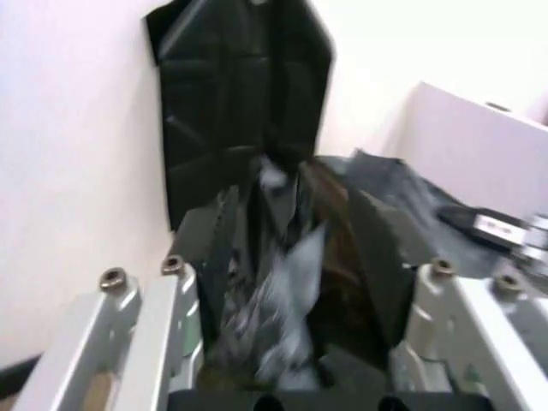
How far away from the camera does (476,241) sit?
0.241 m

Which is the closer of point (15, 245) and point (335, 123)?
point (15, 245)

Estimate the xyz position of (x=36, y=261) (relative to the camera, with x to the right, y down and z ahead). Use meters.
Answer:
(-0.372, 0.063, 0.429)

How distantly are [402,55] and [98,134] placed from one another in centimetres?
65.9

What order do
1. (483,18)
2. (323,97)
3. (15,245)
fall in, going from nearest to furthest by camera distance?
(15,245), (323,97), (483,18)

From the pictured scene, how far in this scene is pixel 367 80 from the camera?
0.648 metres

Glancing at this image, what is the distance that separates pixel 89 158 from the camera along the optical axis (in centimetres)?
41.3

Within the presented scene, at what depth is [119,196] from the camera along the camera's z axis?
0.458 m

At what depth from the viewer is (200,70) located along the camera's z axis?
16.47 inches

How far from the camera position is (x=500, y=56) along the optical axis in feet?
2.956

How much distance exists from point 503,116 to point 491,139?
0.039 m

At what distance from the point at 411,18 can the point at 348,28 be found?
0.638 feet

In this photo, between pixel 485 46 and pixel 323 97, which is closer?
pixel 323 97

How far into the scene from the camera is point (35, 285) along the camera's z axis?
0.441 metres

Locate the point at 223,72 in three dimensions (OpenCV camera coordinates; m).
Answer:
(-0.081, -0.161, 0.441)

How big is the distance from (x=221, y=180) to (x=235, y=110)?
0.101 metres

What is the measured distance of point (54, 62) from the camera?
351 millimetres
